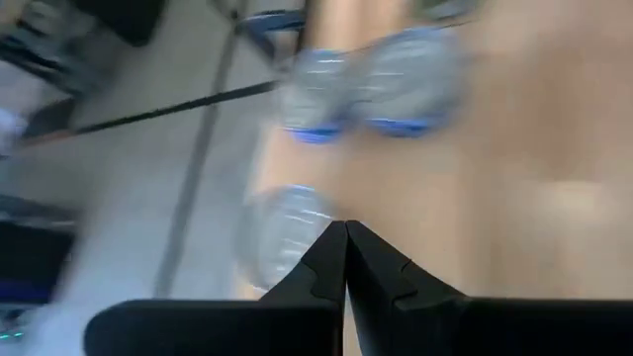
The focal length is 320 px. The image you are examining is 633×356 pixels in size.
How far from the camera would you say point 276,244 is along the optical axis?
291 millimetres

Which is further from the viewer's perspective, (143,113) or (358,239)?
(143,113)

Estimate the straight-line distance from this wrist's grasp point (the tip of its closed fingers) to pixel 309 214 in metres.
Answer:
0.178

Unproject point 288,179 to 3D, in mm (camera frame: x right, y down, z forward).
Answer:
(-29, -2, 313)

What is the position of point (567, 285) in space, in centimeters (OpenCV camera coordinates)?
(16.9, 7.1, 21.5)

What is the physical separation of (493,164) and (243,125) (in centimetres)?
160.8

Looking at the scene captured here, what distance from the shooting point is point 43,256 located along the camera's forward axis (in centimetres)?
204.3

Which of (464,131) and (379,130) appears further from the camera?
(379,130)

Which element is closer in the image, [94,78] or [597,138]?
[597,138]

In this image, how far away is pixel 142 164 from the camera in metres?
2.132

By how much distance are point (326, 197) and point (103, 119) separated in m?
3.085

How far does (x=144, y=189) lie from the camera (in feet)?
6.610

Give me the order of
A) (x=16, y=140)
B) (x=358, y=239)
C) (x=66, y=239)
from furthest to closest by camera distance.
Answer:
1. (x=16, y=140)
2. (x=66, y=239)
3. (x=358, y=239)

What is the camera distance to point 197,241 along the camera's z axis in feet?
5.302

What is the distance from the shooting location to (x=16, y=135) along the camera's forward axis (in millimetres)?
3428

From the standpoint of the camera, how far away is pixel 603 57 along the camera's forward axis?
0.253m

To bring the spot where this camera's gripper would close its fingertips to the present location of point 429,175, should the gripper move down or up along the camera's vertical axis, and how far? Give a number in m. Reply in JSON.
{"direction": "up", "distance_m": 0.023}

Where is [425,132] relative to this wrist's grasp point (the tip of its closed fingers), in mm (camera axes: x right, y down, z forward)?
(75, -58, 143)

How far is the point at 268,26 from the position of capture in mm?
446

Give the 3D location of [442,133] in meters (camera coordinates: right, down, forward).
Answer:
(0.097, -0.037, 0.251)

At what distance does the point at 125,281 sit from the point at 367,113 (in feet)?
6.625

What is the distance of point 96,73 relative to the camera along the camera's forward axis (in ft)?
9.799

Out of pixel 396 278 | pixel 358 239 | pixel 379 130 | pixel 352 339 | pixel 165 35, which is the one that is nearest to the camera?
pixel 396 278

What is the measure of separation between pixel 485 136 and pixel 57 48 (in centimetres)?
366.8

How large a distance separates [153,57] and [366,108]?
2920 millimetres

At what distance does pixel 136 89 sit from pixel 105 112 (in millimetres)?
419

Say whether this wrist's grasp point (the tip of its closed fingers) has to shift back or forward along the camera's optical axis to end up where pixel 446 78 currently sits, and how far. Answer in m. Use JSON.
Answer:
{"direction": "forward", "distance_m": 0.120}
